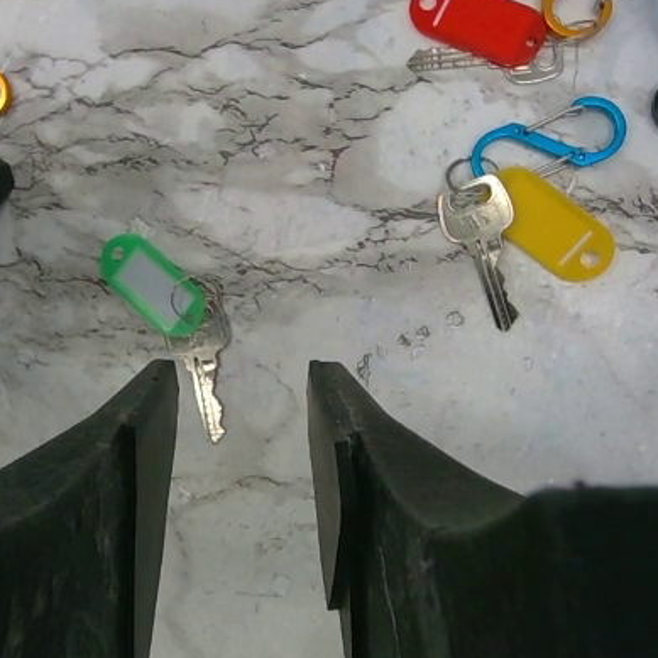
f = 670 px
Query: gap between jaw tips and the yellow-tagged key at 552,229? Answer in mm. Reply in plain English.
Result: Right now, the yellow-tagged key at 552,229 is 129 mm from the gripper tips.
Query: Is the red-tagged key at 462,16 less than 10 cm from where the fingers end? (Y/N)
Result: N.
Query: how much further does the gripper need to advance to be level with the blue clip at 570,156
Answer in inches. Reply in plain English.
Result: Along the tool axis, the blue clip at 570,156 sits beyond the tool tip by 3.7 in.
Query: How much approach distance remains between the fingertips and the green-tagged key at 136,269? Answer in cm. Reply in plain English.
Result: Looking down the gripper's axis, the fingertips are behind the green-tagged key at 136,269 by 8.7 cm.
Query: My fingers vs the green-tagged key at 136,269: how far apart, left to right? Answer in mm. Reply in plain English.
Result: Centering the tool tip on the green-tagged key at 136,269 calls for a sideways translation of 43 mm left.
